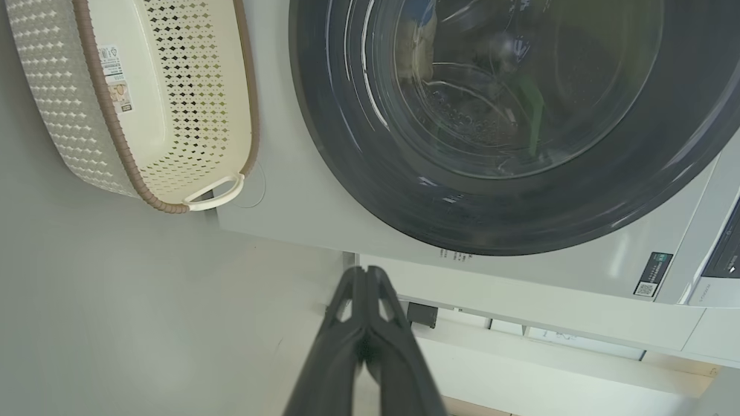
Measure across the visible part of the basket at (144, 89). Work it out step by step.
Physical span ≈ 25.2 cm
Edge pixels: (30, 89), (255, 89)
Span in the image = 255 - 30 = 225 px
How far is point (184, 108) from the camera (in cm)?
53.2
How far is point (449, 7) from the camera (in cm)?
46.6
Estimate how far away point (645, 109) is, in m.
0.38
